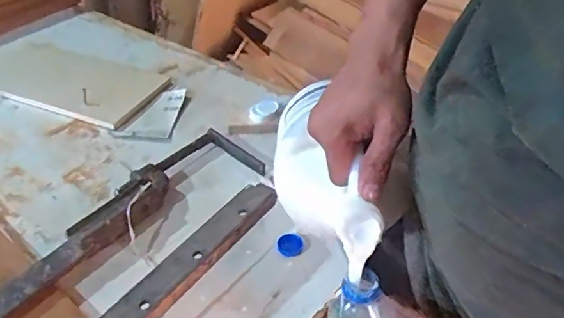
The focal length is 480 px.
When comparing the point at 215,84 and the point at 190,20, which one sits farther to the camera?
the point at 190,20

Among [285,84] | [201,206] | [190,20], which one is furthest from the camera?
[190,20]

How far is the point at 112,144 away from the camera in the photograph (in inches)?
28.91

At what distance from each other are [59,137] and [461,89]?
2.115ft

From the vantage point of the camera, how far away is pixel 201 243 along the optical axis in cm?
53.0

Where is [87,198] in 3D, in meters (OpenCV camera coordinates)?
(-0.268, 0.054, 0.653)

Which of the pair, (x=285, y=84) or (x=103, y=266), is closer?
(x=103, y=266)

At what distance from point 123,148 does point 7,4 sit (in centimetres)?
56.1

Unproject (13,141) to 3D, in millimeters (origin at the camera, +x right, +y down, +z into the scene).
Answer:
(-426, -28, 749)

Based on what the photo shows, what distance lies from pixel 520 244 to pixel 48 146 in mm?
682

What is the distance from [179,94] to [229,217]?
0.345 m

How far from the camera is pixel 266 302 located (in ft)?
1.760

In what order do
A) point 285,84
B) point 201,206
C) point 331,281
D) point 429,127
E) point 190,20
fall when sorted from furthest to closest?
point 190,20 → point 285,84 → point 201,206 → point 331,281 → point 429,127

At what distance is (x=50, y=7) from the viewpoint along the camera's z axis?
3.673ft

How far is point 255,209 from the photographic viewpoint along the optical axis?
1.831 feet

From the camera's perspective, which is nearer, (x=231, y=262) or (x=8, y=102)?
(x=231, y=262)

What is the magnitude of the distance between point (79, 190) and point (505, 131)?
1.848 feet

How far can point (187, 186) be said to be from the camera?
67.1 centimetres

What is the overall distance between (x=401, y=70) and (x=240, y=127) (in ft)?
1.338

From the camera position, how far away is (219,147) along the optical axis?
2.389 ft

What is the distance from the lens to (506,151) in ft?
0.903

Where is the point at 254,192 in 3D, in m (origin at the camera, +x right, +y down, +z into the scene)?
(-0.034, 0.041, 0.582)

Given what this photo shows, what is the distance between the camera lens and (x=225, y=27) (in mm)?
1705
